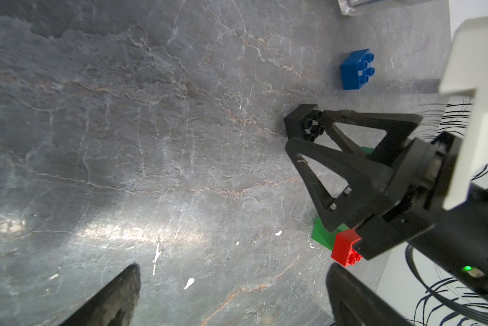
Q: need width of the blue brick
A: 3.9 centimetres.
